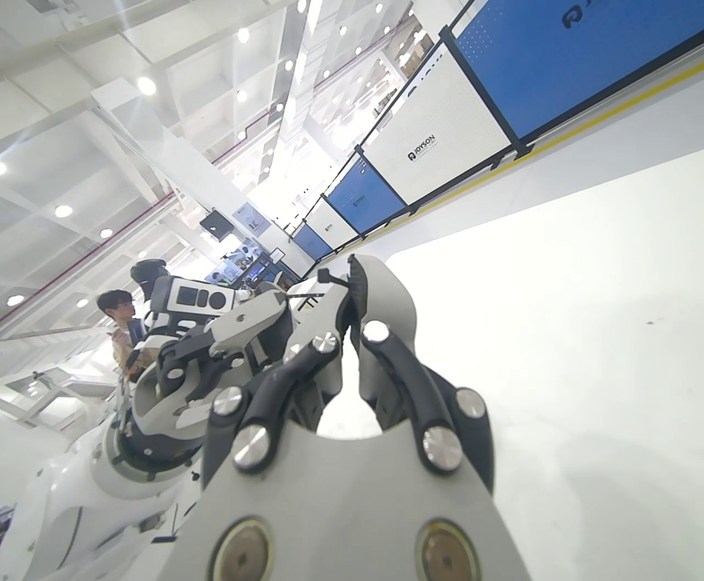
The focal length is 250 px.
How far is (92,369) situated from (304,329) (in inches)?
251.81

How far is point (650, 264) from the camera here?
217 millimetres

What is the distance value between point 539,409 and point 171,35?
488.8 centimetres

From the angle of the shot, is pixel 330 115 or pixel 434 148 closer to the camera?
pixel 434 148

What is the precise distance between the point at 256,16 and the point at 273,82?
1.171 metres

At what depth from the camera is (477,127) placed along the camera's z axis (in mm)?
2172

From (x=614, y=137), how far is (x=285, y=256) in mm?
4037

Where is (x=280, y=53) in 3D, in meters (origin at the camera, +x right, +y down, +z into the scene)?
(-1.592, -3.947, 4.416)

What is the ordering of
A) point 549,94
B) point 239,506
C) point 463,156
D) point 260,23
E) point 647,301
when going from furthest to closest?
point 260,23 > point 463,156 > point 549,94 > point 647,301 > point 239,506

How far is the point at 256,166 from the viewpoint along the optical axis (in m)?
5.736

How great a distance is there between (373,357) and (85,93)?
4345mm

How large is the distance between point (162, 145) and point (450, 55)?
3673 mm

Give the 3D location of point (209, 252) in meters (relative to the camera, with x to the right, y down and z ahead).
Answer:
(-3.109, -0.382, 4.761)

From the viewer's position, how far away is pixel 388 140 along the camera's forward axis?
8.882 ft

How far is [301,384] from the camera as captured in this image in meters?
0.076

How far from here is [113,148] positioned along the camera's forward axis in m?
3.287

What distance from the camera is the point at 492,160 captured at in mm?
2321

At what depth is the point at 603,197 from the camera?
306mm

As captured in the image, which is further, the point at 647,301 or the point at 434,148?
the point at 434,148

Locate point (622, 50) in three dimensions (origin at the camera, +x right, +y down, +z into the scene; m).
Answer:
(1.515, -1.324, 1.448)

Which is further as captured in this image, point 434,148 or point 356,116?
point 356,116

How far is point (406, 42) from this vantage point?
5478 millimetres

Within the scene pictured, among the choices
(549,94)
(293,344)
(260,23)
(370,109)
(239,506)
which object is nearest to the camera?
(239,506)
